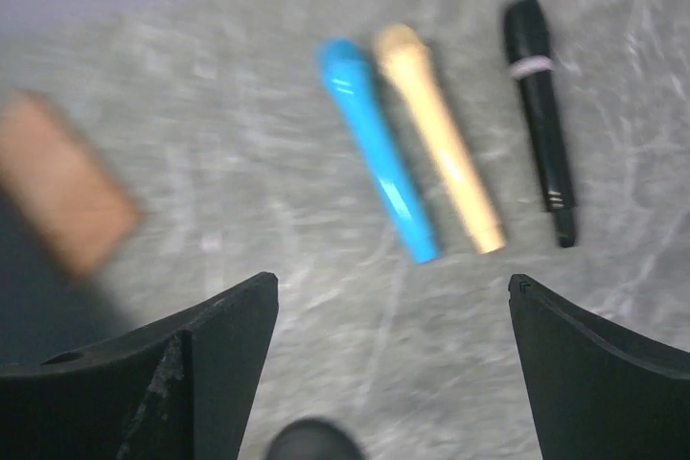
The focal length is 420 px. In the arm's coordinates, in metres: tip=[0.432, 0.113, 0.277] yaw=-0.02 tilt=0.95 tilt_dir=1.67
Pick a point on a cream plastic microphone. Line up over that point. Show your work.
Cream plastic microphone: pixel (401, 52)
Going straight down, the gripper lands at: (448, 266)
Gap right in the picture ≈ -0.039 m
Gap up in the picture ≈ 0.201 m
Picture right, in the arm's axes = (cos(yaw), sin(yaw)) = (cos(-0.02), sin(-0.02)) = (1.000, -0.020)
Picture up, in the arm's axes = (-sin(yaw), cos(yaw)) = (0.020, 1.000)
Move = gap right × picture right + gap up × picture up = -0.039 × (1.000, -0.020) + 0.201 × (0.020, 1.000) = (-0.035, 0.202) m
Goal = tip + move = (0.432, 0.113) + (-0.035, 0.202) = (0.397, 0.315) m
Length of the move = √((-0.035)² + 0.202²) = 0.205 m
Lined up to begin with (within 0.02 m)? 0.205 ≥ 0.02, so no
